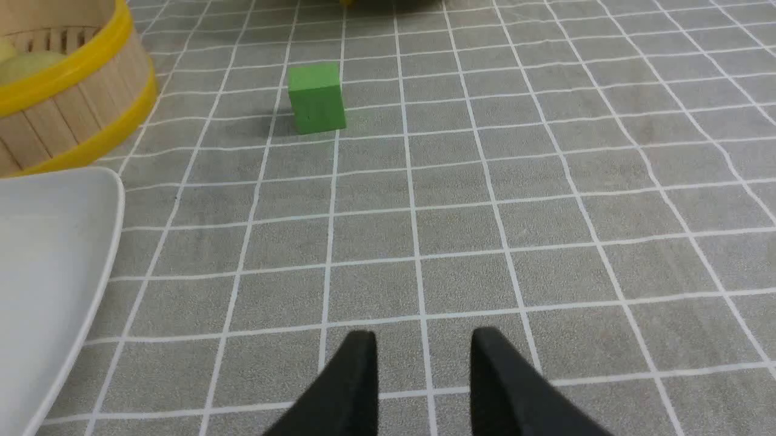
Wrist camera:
The physical width of the cube seen at (314, 96) comes out to 3.6 cm.
The depth of the plate seen at (48, 273) is 29.9 cm.
